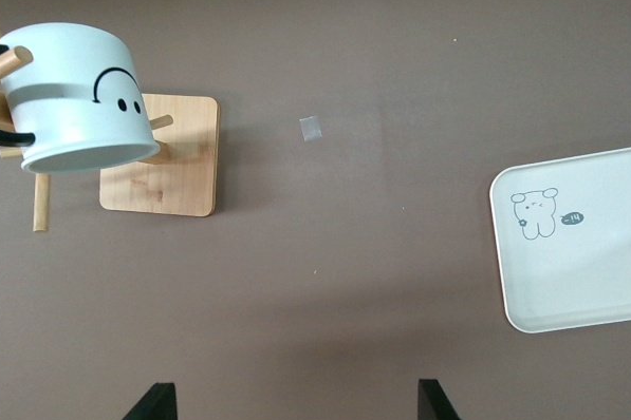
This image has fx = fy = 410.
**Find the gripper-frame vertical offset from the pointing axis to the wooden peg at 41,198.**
7.7 cm up

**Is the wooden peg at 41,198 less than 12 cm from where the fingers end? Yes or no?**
No

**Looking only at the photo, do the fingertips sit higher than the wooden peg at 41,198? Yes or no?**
No

